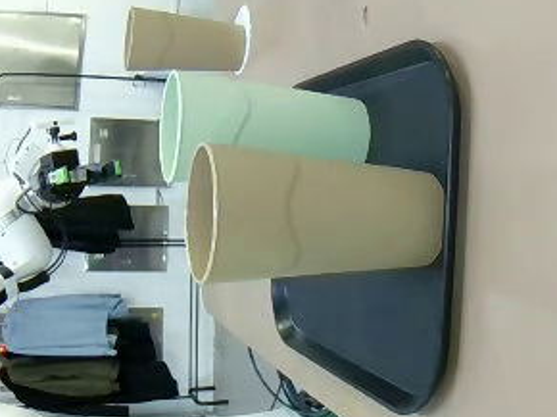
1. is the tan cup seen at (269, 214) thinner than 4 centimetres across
no
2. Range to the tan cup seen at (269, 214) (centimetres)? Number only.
39.2
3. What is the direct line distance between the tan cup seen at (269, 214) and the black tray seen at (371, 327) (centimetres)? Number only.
18.9
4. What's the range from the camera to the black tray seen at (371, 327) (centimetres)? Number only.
55.3
